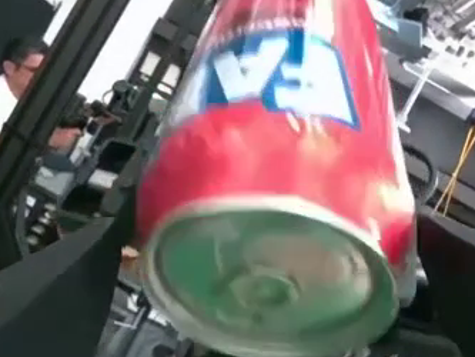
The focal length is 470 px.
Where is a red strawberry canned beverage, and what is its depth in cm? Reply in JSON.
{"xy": [276, 199], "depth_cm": 8.8}
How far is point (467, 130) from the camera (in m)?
4.01
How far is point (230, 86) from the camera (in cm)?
10.6
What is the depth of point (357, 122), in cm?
10.3
